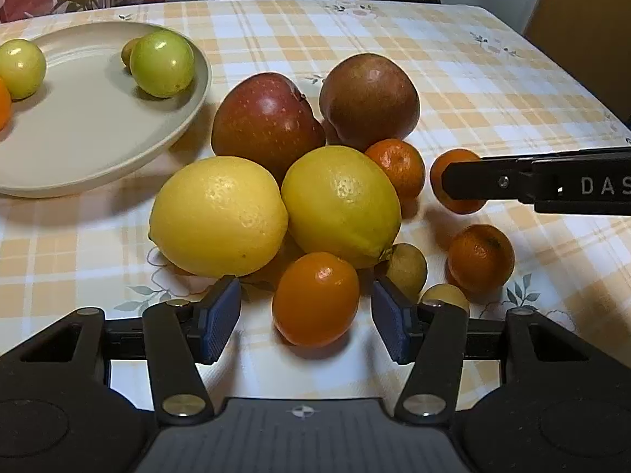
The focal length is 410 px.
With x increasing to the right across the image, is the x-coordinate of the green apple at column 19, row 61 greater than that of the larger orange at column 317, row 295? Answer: No
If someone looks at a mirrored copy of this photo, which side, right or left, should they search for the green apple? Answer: Right
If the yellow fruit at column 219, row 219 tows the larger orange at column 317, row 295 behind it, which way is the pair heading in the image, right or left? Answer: Left
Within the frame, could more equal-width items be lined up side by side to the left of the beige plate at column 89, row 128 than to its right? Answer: No
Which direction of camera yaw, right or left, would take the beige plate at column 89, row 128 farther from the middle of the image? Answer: Right
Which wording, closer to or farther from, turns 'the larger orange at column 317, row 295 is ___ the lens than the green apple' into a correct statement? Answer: Closer to
